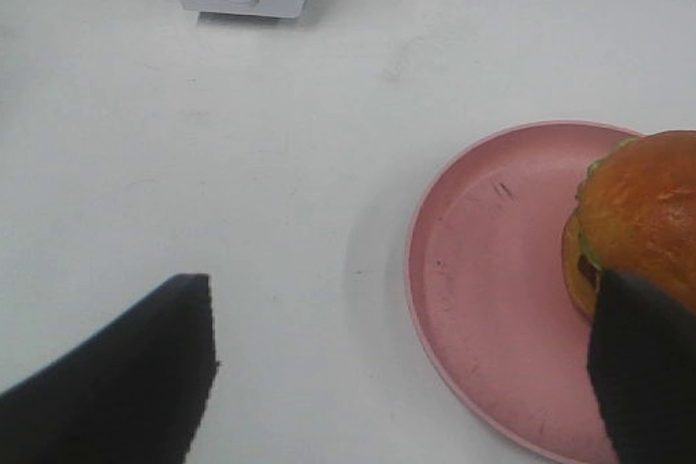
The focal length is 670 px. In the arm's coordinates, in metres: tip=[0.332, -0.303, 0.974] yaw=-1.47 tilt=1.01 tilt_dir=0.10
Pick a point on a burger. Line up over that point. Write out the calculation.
Burger: pixel (691, 229)
Where the gripper would land: below the image
Gap right in the image ≈ 0.119 m
Gap up in the image ≈ 0.085 m
Image right, in the arm's axes = (cos(yaw), sin(yaw)) = (cos(-1.47), sin(-1.47)) = (0.101, -0.995)
Image up, in the arm's axes = (-sin(yaw), cos(yaw)) = (0.995, 0.101)
Move = gap right × image right + gap up × image up = 0.119 × (0.101, -0.995) + 0.085 × (0.995, 0.101) = (0.097, -0.110) m
New position = tip + move = (0.332, -0.303) + (0.097, -0.110) = (0.429, -0.413) m
Length of the move = √(0.097² + (-0.110)²) = 0.147 m
Lined up already (within 0.02 m)? 0.147 ≥ 0.02, so no
